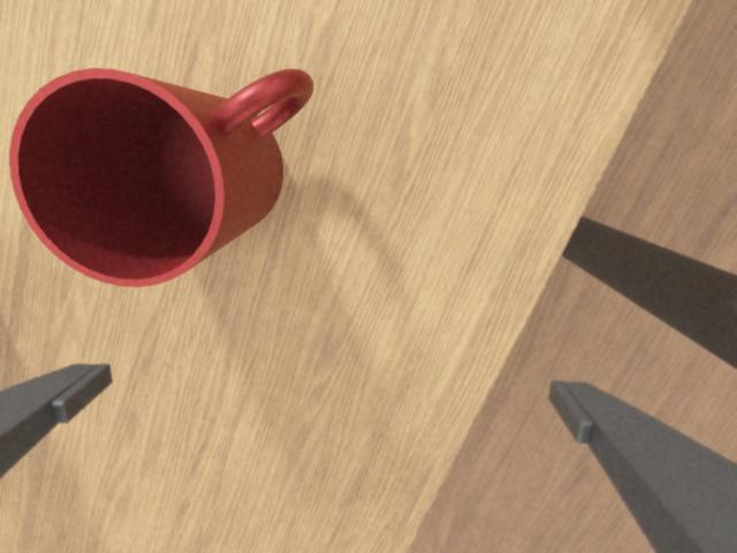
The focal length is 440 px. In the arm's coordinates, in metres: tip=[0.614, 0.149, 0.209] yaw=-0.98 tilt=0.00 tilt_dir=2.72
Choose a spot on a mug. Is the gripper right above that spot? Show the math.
Mug: pixel (147, 168)
Where the gripper would land: (360, 234)
Error right in the image ≈ -0.116 m
Error up in the image ≈ 0.035 m
Image right, in the arm's axes = (cos(yaw), sin(yaw)) = (cos(-0.98), sin(-0.98)) = (0.557, -0.830)
Image up, in the arm's axes = (-sin(yaw), cos(yaw)) = (0.830, 0.557)
Move = error right * image right + error up * image up = -0.116 * (0.557, -0.830) + 0.035 * (0.830, 0.557) = (-0.036, 0.116) m
New position = tip + move = (0.614, 0.149) + (-0.036, 0.116) = (0.578, 0.265) m
Length of the move = sqrt((-0.036)^2 + 0.116^2) = 0.121 m
Lined up (within 0.02 m)? 0.121 >= 0.02, so no
